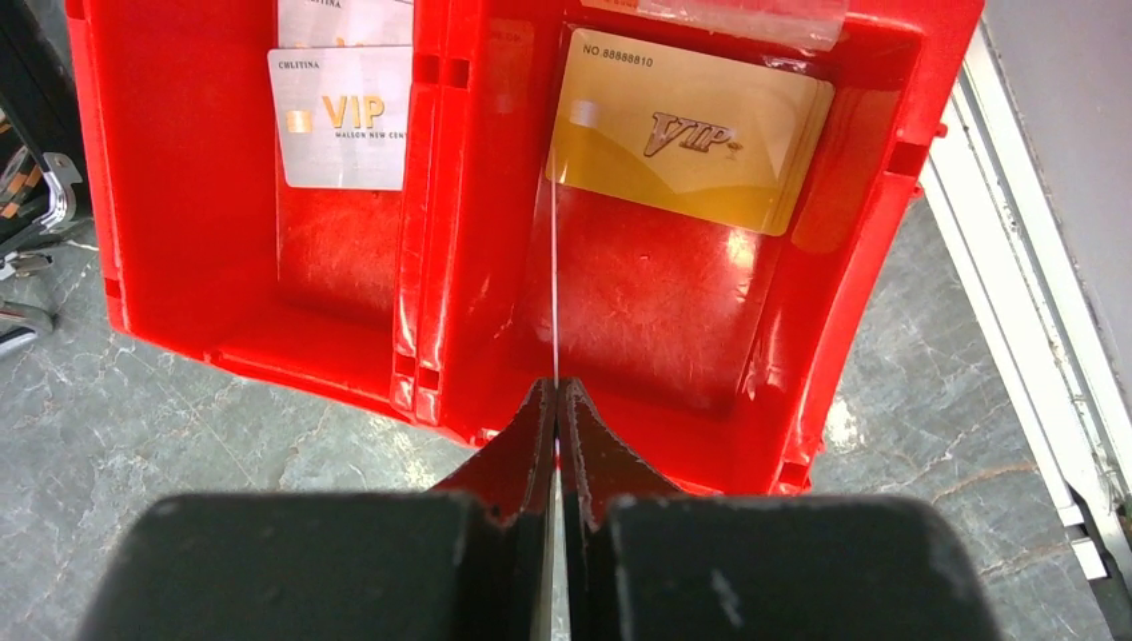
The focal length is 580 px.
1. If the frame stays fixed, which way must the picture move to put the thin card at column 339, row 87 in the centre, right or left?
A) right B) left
A
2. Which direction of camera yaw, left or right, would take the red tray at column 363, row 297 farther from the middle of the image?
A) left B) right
B
